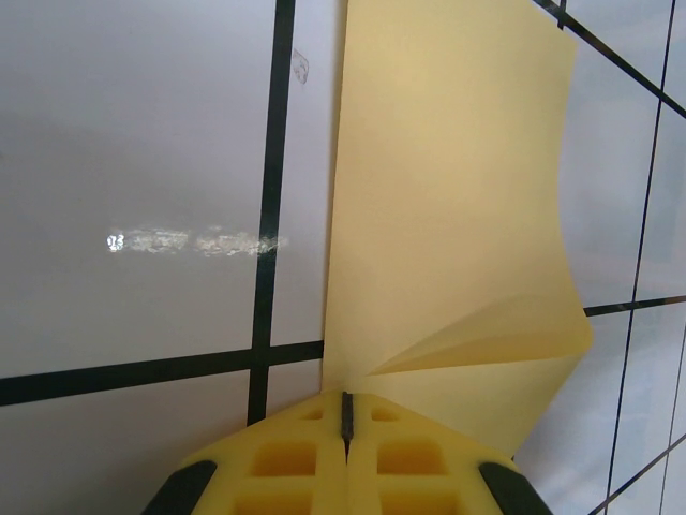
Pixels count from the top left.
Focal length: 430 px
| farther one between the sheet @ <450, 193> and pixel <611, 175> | pixel <611, 175> |
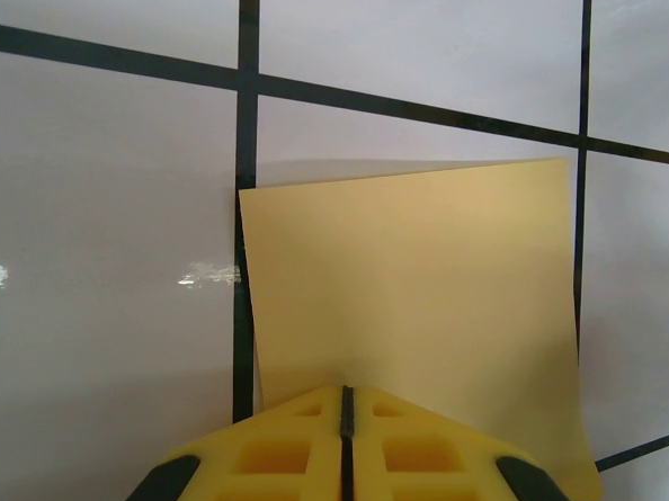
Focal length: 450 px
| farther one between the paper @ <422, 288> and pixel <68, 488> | the paper @ <422, 288> |
